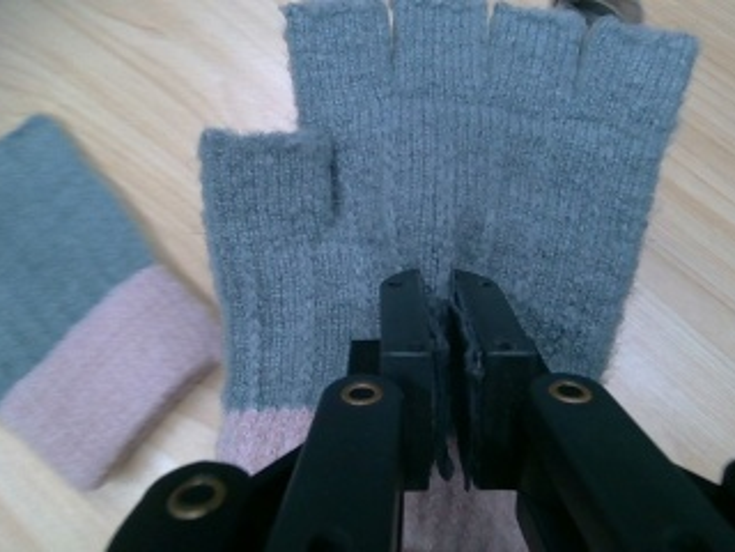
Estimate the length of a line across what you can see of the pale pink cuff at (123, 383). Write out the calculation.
Real span ≈ 5.1 cm
Edges: (69, 331), (157, 416)
Apparent span = √((157 - 69)² + (416 - 331)²) = 122 px
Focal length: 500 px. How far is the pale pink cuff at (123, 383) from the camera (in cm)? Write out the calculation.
Distance from the camera = focal length · real span / apparent span = 500 · 5.1 / 122 = 20.9 cm
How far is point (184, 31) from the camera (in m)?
0.259
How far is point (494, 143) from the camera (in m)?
0.107
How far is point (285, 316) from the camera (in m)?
0.101
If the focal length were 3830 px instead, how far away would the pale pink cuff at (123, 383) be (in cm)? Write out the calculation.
Distance from the camera = focal length · real span / apparent span = 3830 · 5.1 / 122 = 160.1 cm
